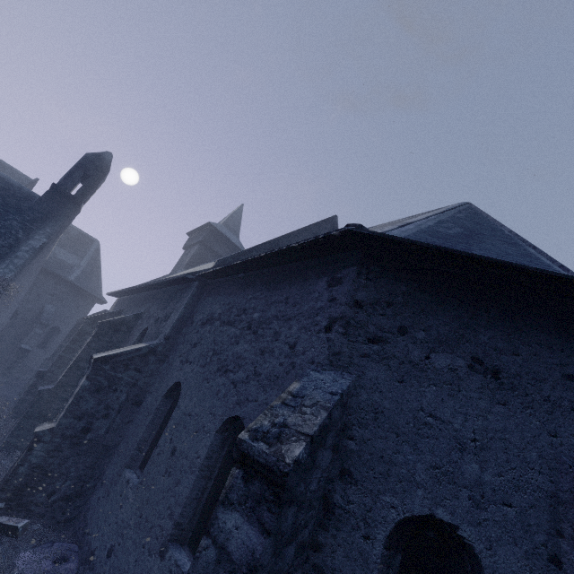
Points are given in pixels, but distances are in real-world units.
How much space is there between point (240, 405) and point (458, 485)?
322 cm

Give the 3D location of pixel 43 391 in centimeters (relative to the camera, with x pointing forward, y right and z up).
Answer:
(984, -835, -358)

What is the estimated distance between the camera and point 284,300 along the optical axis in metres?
5.76

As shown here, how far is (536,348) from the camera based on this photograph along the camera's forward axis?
12.8ft

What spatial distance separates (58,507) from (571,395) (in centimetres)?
1009

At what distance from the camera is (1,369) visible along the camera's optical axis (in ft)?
59.2

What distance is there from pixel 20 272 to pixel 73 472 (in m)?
7.34

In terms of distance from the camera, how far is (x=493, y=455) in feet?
11.2

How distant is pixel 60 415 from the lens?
6.97m

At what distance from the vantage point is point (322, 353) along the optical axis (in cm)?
427

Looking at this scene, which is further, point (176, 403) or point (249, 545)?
point (176, 403)

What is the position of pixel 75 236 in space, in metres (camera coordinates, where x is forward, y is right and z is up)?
(24.14, -17.77, 4.26)

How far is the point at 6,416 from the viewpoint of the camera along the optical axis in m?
11.7

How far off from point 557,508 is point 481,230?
16.1 feet

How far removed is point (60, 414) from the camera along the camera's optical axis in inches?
277

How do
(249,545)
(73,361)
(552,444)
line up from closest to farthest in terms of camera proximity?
(249,545) < (552,444) < (73,361)

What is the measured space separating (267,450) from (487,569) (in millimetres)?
2653

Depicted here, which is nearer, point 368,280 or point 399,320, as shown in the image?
point 399,320

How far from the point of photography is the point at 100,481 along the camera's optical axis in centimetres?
706

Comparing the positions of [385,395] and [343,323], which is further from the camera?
[343,323]

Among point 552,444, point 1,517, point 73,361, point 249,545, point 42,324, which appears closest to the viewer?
point 249,545

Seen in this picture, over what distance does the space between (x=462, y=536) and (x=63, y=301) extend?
2609cm

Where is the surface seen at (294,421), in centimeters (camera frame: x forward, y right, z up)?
(312, 8, -147)
